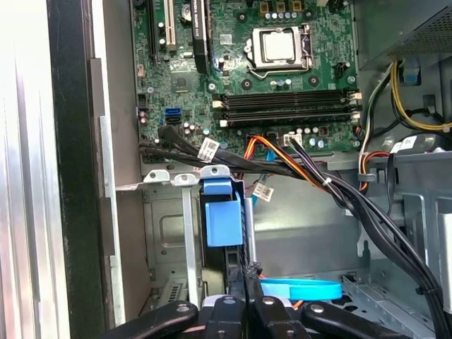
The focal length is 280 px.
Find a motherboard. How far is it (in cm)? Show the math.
Position in the image: (231, 70)
Edge pixels: (135, 77), (356, 77)
Span in pixels = 356 - 135 = 221 px
True span ≈ 24.4 cm
Depth = focal length × true span / span in pixels = 280 × 24.4 / 221 = 30.9 cm
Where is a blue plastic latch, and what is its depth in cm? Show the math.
Position in the image: (223, 215)
Edge pixels: (222, 202), (225, 246)
Span in pixels = √((225 - 222)² + (246 - 202)²) = 44 px
True span ≈ 2.6 cm
Depth = focal length × true span / span in pixels = 280 × 2.6 / 44 = 16.5 cm
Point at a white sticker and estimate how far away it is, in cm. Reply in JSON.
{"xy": [209, 146], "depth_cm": 23.3}
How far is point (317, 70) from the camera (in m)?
0.310
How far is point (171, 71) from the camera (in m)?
0.302
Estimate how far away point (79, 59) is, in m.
0.144
